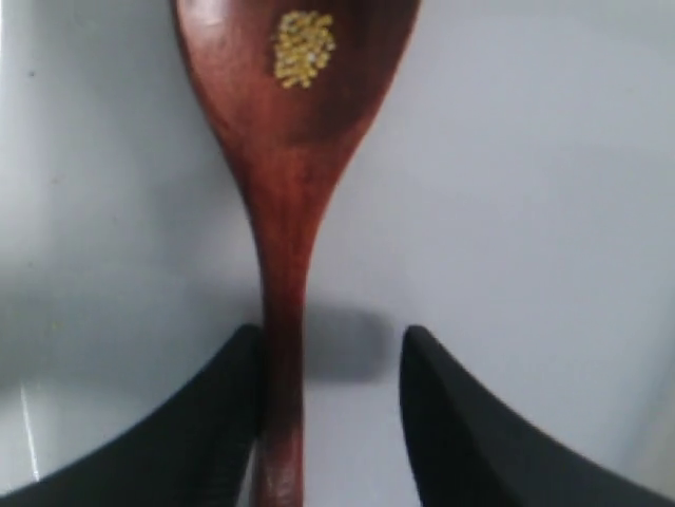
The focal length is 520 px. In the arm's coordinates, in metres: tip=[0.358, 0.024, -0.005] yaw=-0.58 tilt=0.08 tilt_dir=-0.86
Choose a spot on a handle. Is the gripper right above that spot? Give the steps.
Handle: at (283, 317)
Spot straight below the gripper: (331, 353)
Gap right in the image ≈ -0.011 m
Gap up in the image ≈ 0.021 m
Image right, in the arm's axes = (cos(yaw), sin(yaw)) = (cos(-0.58), sin(-0.58)) = (0.836, -0.548)
Image up, in the arm's axes = (-sin(yaw), cos(yaw)) = (0.548, 0.836)
Move = gap right * image right + gap up * image up = -0.011 * (0.836, -0.548) + 0.021 * (0.548, 0.836) = (0.002, 0.024) m
Target = tip + move = (0.358, 0.024) + (0.002, 0.024) = (0.360, 0.048) m
Length of the move = sqrt(0.002^2 + 0.024^2) = 0.024 m
Lined up (within 0.02 m)? 0.024 >= 0.02, so no
